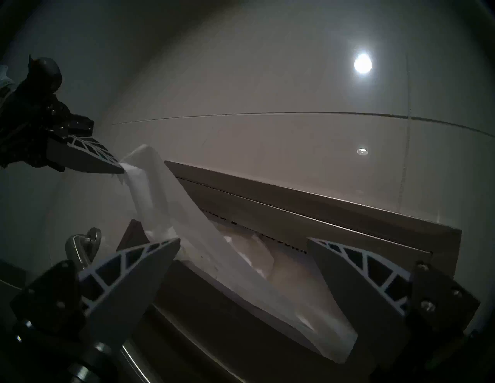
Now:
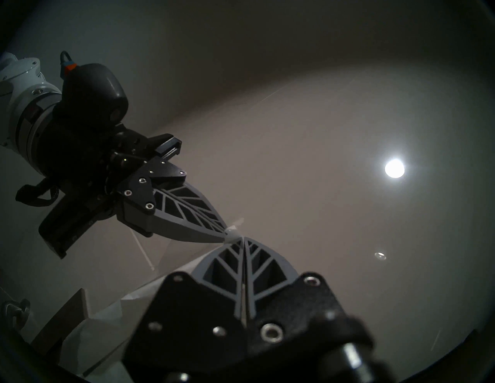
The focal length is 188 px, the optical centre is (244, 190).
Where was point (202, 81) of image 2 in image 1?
[163, 19]
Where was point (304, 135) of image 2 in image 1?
[289, 21]
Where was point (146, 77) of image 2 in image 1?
[110, 31]
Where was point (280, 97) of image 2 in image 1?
[252, 7]
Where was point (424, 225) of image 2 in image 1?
[374, 37]
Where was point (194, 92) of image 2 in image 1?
[158, 31]
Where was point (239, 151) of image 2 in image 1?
[241, 45]
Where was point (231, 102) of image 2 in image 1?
[203, 25]
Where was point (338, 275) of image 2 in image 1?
[338, 62]
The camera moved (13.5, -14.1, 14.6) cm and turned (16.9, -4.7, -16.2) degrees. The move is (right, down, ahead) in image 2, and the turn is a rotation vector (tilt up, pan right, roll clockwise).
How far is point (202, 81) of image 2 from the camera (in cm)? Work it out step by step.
In image 1: (163, 19)
Lens distortion: too large to triangulate
Depth: about 124.0 cm
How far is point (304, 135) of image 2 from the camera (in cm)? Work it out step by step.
In image 1: (289, 21)
Lens distortion: too large to triangulate
Depth: about 36.3 cm
